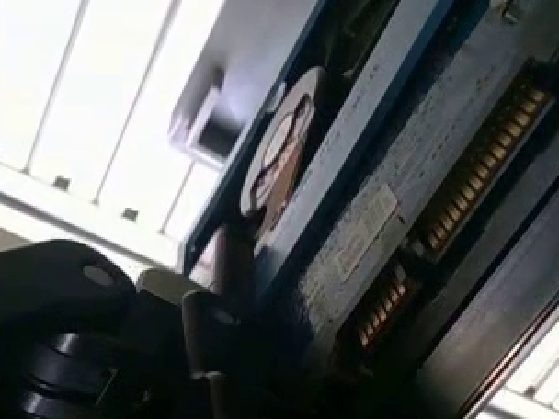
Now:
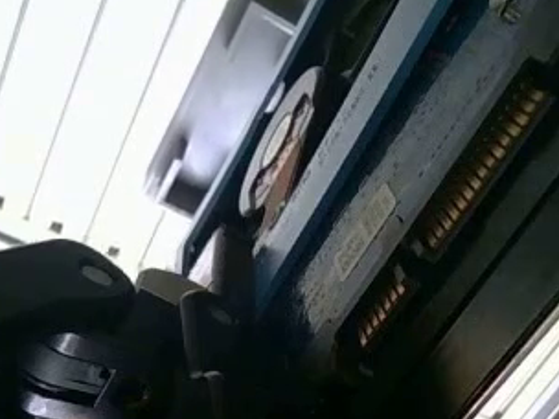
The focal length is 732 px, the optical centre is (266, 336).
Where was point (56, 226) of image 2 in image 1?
[61, 182]
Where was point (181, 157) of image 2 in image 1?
[218, 86]
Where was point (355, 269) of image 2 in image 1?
moved
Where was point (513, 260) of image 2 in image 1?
moved
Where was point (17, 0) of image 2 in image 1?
out of view
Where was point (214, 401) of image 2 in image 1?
on the gripper
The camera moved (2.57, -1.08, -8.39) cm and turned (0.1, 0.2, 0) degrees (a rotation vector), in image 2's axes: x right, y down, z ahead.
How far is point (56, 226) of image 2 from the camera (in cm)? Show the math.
Same point in image 1: (61, 182)
Lens distortion: small
With the camera's turn undone = (61, 182) rotated by (-0.1, -0.2, 0) degrees = (58, 183)
Disparity in y = 183 − 226 = -43 px
Pixels from centre = 183 − 336 = -153 px
Depth = (focal length × move down − pixels from centre × move ahead) ÷ disparity = (732 × (-1.08) − (-153) × (-8.39)) ÷ (-43) = (-790.56 − 1283.67) ÷ (-43) = -2074.23 ÷ (-43) = 48.2 cm
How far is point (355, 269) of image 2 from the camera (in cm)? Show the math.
Same point in image 1: it moved, so can't triangulate
Estimated depth ≈ 11.5 cm
